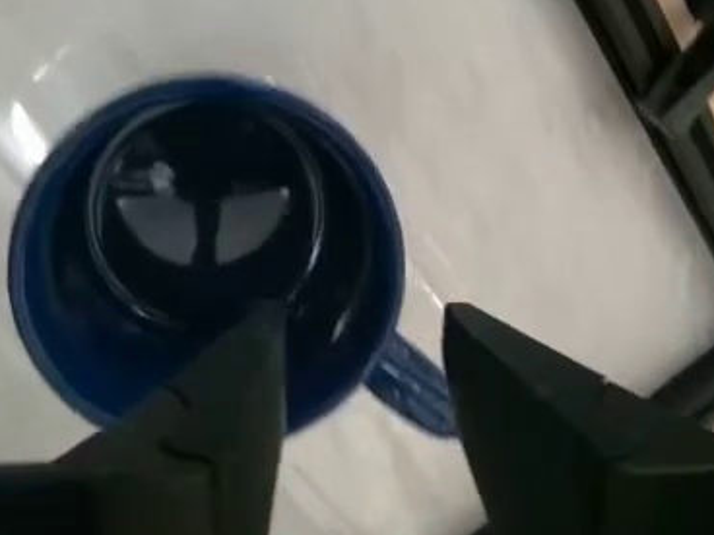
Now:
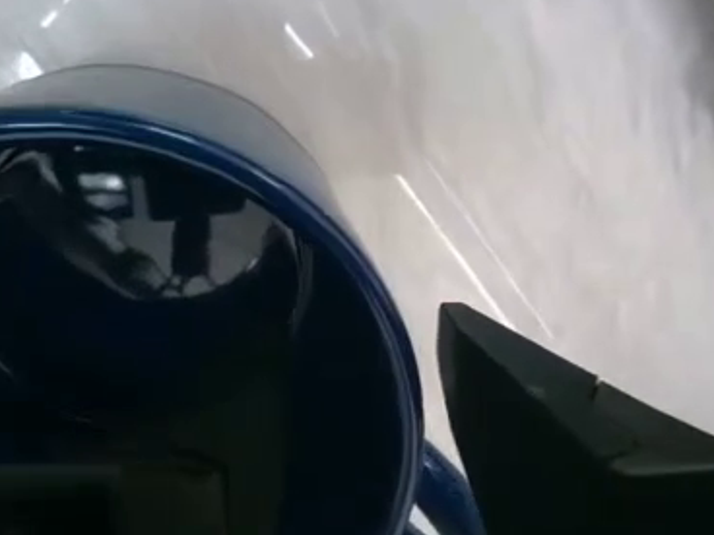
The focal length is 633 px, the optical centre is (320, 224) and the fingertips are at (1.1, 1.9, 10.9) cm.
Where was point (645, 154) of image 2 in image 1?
[555, 147]
